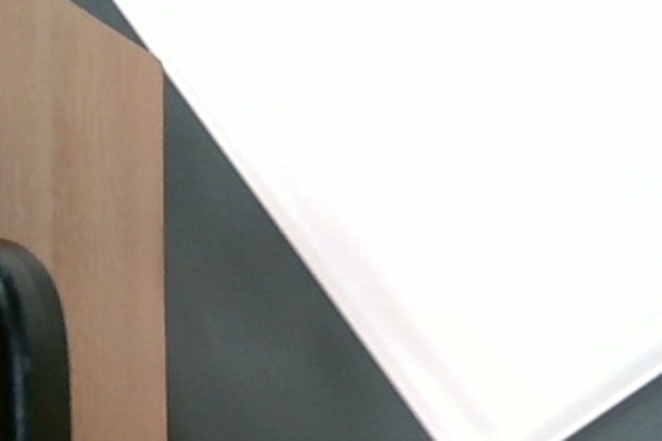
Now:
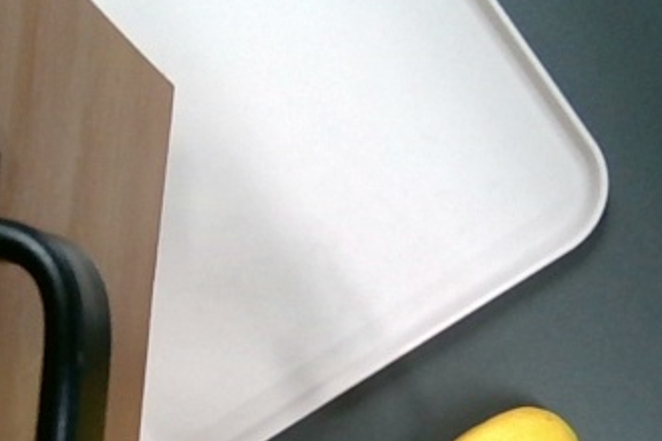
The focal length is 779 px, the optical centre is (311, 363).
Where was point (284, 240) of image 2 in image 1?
[596, 196]
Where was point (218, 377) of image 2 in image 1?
[532, 354]
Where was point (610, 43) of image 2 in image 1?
out of view
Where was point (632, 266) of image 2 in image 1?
out of view
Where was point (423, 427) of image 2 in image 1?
out of view
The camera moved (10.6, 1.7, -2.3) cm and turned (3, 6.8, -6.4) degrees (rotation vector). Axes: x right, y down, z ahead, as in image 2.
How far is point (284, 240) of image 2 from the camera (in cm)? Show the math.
Match in image 1: (596, 196)
Lens distortion: small
With the camera's turn undone = (596, 196) rotated by (-3, -6.8, 6.4) degrees = (507, 270)
Shift in x = 507 − 284 = 223 px
Pixels from centre = 507 − 311 = 196 px
Depth = (focal length × move right − pixels from centre × move ahead) / shift = (779 × 10.6 − 196 × (-2.3)) / 223 = (8257.4 − (-450.8)) / 223 = 8708.2 / 223 = 39.1 cm
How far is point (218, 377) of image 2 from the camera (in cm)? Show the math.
Match in image 1: (532, 354)
Lens distortion: small
With the camera's turn undone = (532, 354) rotated by (-3, -6.8, 6.4) degrees = (433, 413)
Shift in x = 433 − 218 = 215 px
Pixels from centre = 433 − 311 = 122 px
Depth = (focal length × move right − pixels from centre × move ahead) / shift = (779 × 10.6 − 122 × (-2.3)) / 215 = (8257.4 − (-280.6)) / 215 = 8538 / 215 = 39.7 cm
